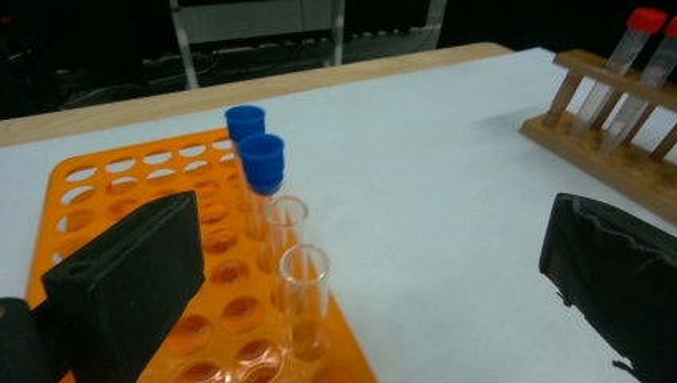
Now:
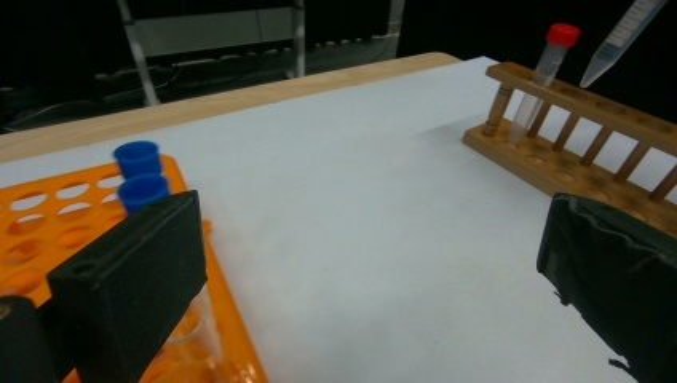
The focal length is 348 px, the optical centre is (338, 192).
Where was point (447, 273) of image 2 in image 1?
[511, 259]
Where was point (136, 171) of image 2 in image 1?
[249, 132]
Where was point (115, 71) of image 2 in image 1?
[159, 56]
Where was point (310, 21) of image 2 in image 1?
[349, 11]
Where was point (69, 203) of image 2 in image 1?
[156, 168]
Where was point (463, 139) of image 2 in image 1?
[521, 129]
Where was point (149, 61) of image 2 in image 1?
[192, 47]
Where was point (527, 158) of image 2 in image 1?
[591, 151]
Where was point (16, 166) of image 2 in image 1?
[96, 137]
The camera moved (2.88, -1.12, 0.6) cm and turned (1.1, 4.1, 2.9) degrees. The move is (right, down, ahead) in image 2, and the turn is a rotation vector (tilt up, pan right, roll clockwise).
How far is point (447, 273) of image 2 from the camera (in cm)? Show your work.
Match in image 1: (511, 259)
Lens distortion: small
Corrected for the turn = (511, 259) rotated by (-1.1, -4.1, -2.9) degrees = (485, 256)
Disparity in x = 485 - 447 = 38 px
Pixels from centre = 485 - 338 = 147 px
Depth = (focal length * move right - pixels from centre * move ahead) / disparity = (348 * 2.88 - 147 * 0.6) / 38 = (1002.24 - 88.2) / 38 = 914.04 / 38 = 24.1 cm
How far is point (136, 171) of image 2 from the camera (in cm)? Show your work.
Match in image 1: (249, 132)
Lens distortion: small
Corrected for the turn = (249, 132) rotated by (-1.1, -4.1, -2.9) degrees = (219, 143)
Disparity in x = 219 - 136 = 83 px
Pixels from centre = 219 - 338 = -119 px
Depth = (focal length * move right - pixels from centre * move ahead) / disparity = (348 * 2.88 - (-119) * 0.6) / 83 = (1002.24 - (-71.4)) / 83 = 1073.64 / 83 = 12.9 cm
